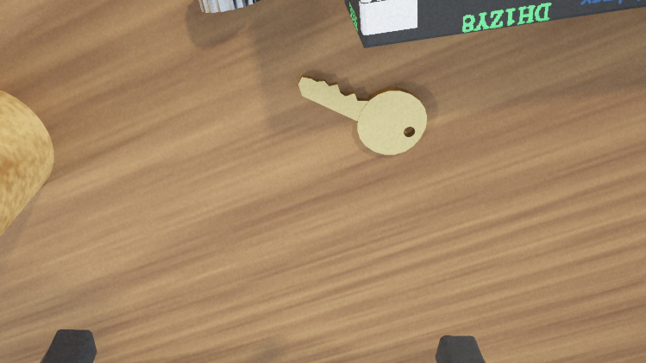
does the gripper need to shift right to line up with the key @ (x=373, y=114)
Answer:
Yes
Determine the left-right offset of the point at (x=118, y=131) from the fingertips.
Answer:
0.056 m left
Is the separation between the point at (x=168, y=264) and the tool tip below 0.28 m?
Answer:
Yes
